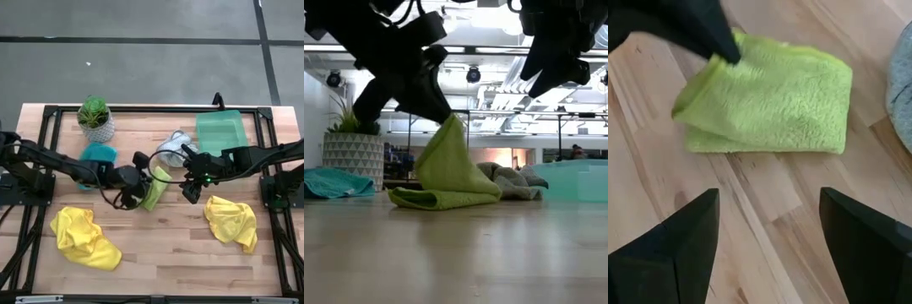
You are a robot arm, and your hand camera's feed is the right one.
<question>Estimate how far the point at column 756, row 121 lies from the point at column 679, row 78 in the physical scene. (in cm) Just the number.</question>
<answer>14.9</answer>
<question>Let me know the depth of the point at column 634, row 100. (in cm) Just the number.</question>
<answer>32.7</answer>
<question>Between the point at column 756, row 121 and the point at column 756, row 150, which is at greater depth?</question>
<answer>point at column 756, row 150</answer>
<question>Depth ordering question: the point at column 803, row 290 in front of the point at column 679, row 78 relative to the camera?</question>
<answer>Yes.</answer>
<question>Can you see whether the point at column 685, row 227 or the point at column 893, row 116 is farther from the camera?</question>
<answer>point at column 893, row 116</answer>
